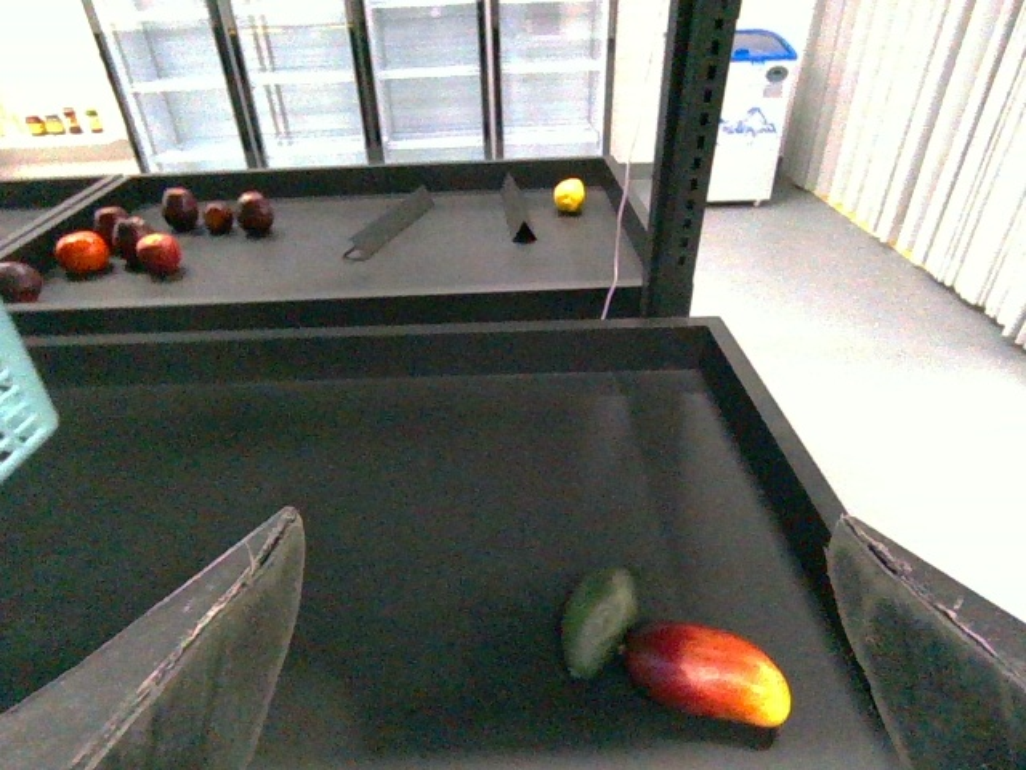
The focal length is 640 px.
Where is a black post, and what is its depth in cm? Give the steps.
Pixel: (682, 161)
Endpoints: (655, 153), (712, 161)
Apparent size = √((712 - 655)² + (161 - 153)²) = 58 px
True size ≈ 7.0 cm
Depth = focal length × true size / apparent size = 640 × 7.0 / 58 = 77.2 cm
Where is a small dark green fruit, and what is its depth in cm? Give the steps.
Pixel: (597, 620)
Endpoints: (599, 570), (599, 672)
Apparent size = 672 - 570 = 102 px
True size ≈ 8.2 cm
Depth = focal length × true size / apparent size = 640 × 8.2 / 102 = 51.5 cm
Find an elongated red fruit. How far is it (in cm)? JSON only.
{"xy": [709, 671], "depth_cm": 46.0}
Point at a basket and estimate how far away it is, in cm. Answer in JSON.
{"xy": [20, 403], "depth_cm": 42.8}
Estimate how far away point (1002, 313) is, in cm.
231.7
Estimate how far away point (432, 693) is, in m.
0.503
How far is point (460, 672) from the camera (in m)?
0.516
